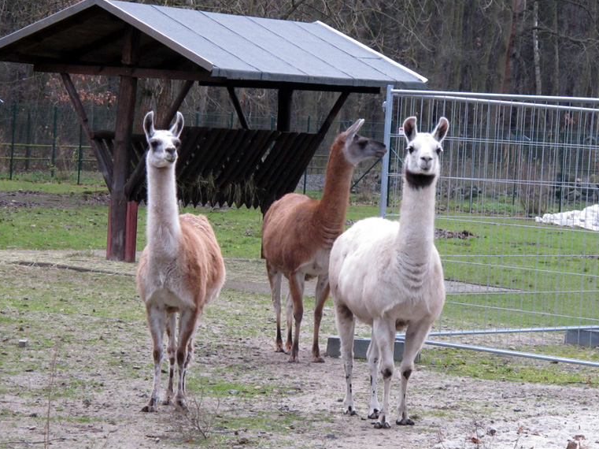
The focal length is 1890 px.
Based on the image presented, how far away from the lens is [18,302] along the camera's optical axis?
18702 mm

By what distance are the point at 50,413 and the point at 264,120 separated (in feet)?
143

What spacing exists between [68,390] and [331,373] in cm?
286

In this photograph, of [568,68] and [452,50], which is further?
[568,68]

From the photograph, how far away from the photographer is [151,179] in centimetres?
1156

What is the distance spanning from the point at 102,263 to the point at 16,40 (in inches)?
135

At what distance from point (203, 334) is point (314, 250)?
1.91m

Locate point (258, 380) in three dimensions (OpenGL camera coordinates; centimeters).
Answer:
(-30, -114, -1378)

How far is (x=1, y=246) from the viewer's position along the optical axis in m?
28.8

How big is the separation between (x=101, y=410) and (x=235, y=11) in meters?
23.4

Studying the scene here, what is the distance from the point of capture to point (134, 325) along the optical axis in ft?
56.9

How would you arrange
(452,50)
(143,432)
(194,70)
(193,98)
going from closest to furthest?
(143,432)
(194,70)
(193,98)
(452,50)

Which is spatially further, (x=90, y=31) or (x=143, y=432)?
(x=90, y=31)

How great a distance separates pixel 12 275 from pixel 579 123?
8.55 m

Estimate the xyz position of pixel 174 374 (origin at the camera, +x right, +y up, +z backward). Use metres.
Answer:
(-0.81, -0.97, -12.20)

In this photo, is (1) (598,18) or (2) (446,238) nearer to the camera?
(2) (446,238)

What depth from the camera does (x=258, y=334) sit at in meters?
17.6

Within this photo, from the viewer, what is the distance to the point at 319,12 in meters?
35.1

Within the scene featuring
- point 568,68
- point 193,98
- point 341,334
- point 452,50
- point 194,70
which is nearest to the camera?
point 341,334

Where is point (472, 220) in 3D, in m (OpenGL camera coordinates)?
(1.39, 0.03, -15.10)

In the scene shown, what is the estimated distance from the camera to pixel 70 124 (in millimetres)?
54217

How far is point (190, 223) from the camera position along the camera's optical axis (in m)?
13.6

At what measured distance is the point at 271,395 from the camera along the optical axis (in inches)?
510
